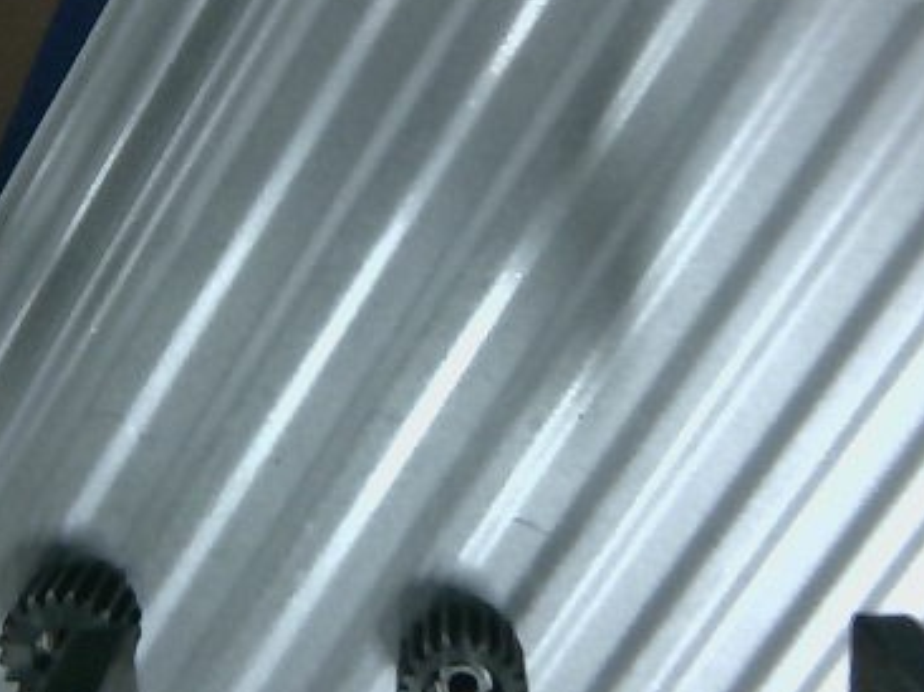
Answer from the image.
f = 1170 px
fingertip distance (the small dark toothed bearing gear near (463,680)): 0.04 metres
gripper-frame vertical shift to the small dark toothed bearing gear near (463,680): 0.02 metres down
